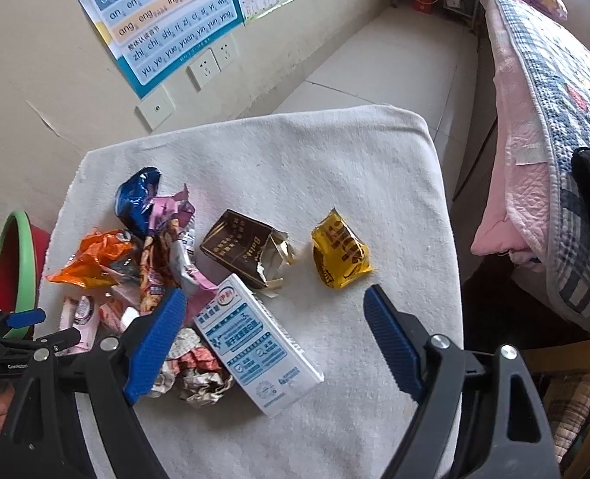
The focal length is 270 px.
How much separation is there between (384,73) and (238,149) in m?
1.04

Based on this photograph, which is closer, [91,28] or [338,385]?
[338,385]

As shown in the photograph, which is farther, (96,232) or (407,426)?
(96,232)

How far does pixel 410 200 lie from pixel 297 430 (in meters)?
0.24

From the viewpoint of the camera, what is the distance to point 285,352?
0.18 m

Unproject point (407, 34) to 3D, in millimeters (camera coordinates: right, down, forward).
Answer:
(698, -1175, 1112)

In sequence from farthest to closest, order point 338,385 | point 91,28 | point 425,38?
point 425,38, point 91,28, point 338,385

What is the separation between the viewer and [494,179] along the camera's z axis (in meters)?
0.33

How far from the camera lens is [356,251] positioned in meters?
0.20

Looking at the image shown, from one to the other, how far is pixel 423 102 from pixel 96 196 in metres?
1.13

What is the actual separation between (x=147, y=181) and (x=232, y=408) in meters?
0.26

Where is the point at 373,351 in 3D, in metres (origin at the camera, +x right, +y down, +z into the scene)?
(0.068, 0.097, 0.208)

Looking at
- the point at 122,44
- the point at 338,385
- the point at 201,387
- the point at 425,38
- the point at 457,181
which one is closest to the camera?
the point at 201,387

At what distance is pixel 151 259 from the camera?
21.4 cm

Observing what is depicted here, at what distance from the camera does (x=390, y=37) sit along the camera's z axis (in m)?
1.10

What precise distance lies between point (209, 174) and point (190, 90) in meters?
0.47

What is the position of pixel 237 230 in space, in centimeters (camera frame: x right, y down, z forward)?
(-5.3, -0.8, 24.5)

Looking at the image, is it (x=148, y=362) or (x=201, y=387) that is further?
(x=201, y=387)

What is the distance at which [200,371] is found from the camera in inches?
7.13

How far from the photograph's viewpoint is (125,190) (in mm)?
270

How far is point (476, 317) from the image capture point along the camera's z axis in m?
0.32

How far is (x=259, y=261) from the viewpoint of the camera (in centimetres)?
22.8

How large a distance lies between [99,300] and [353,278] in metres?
0.28
